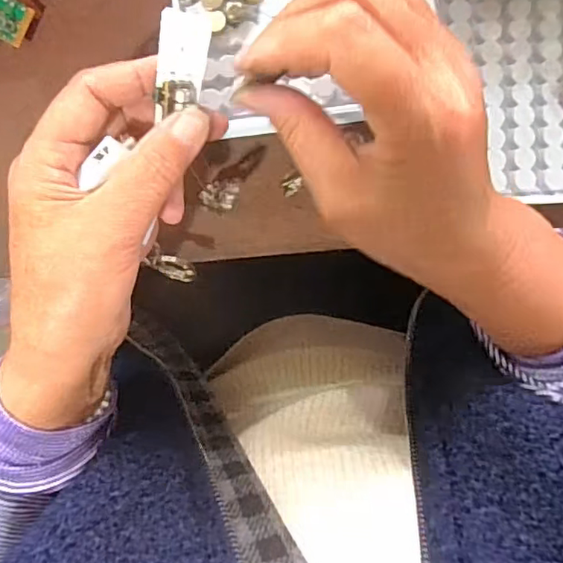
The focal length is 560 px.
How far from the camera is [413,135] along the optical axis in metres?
0.184

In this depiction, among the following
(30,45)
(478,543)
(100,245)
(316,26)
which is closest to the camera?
(316,26)

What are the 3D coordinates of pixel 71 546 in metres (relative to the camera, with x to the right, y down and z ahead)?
(-0.082, 0.101, 0.219)

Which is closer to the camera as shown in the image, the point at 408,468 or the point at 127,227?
the point at 127,227

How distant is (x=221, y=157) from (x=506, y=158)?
6.17 inches

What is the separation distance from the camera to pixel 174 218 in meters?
0.248

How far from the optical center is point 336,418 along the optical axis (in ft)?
1.112

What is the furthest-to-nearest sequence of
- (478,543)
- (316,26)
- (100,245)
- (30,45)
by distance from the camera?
(30,45), (478,543), (100,245), (316,26)

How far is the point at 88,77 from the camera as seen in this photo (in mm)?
223

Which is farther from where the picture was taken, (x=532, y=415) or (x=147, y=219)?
(x=532, y=415)

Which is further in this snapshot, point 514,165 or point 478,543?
point 514,165

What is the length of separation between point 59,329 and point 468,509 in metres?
0.181

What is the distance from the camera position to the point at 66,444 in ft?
0.843

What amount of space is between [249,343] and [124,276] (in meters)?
0.230

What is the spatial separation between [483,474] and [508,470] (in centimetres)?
1.1

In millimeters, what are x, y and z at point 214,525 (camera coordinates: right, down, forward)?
(-31, 102, 249)

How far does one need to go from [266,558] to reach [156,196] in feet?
0.514

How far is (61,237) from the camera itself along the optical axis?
0.709 feet

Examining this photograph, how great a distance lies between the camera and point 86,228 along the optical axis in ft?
0.710

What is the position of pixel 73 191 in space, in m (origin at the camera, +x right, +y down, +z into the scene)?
(-0.087, -0.038, 0.220)

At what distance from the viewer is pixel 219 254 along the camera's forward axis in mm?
313

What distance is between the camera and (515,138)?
31.9 centimetres
